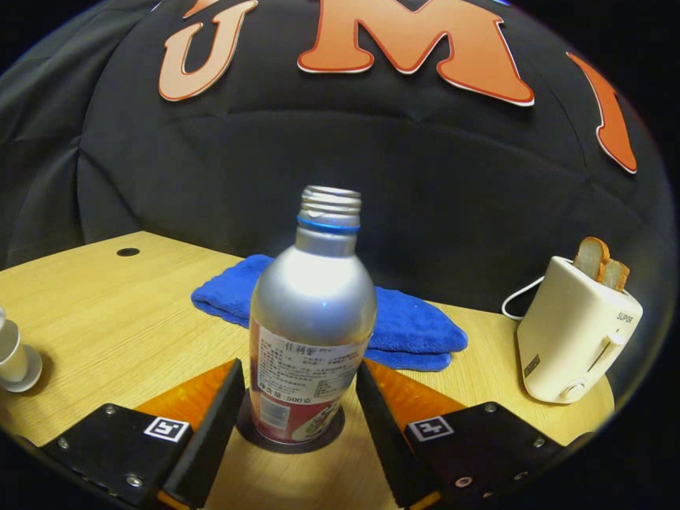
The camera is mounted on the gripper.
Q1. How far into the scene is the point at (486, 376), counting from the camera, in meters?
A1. 0.243 m

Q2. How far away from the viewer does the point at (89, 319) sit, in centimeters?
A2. 19.2 cm

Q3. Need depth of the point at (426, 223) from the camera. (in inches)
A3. 14.2 in

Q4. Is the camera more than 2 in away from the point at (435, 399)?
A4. Yes

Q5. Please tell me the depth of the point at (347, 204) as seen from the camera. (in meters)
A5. 0.092 m

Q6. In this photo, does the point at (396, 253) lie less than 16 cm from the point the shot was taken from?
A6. No

